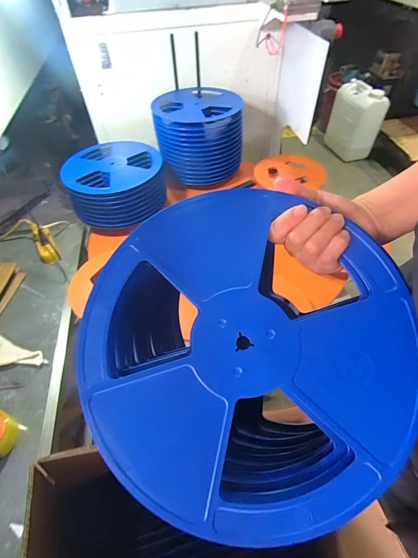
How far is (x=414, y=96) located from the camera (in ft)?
6.911

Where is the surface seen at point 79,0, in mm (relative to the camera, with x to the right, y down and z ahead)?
(-462, -992, 1067)

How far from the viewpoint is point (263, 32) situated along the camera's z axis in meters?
1.028

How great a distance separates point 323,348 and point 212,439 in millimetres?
133

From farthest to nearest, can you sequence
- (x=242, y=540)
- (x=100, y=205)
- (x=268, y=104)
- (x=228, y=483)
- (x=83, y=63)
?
(x=268, y=104)
(x=83, y=63)
(x=100, y=205)
(x=228, y=483)
(x=242, y=540)

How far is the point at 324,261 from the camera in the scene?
11.66 inches

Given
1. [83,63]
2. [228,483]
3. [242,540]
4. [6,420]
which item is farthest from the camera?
[83,63]

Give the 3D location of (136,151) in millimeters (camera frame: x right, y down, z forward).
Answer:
(-237, -414, 973)

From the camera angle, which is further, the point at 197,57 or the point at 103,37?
the point at 197,57

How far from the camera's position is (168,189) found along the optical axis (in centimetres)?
104.9

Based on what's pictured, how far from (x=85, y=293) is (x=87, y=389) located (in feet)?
1.858

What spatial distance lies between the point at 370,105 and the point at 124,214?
178.6cm

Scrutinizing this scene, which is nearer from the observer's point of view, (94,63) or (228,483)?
(228,483)

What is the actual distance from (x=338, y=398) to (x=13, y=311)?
2.946 ft

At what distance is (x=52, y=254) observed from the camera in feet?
3.171

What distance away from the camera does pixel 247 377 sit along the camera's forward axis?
280mm

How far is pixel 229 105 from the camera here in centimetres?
98.9

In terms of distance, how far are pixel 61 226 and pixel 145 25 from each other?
0.708 m

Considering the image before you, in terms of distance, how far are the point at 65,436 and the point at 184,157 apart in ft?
3.174

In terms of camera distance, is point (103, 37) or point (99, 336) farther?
point (103, 37)

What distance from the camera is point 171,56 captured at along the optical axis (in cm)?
107.9

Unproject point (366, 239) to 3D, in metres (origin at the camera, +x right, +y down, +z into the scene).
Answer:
(0.157, -0.039, 0.299)

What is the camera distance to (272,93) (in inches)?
48.54
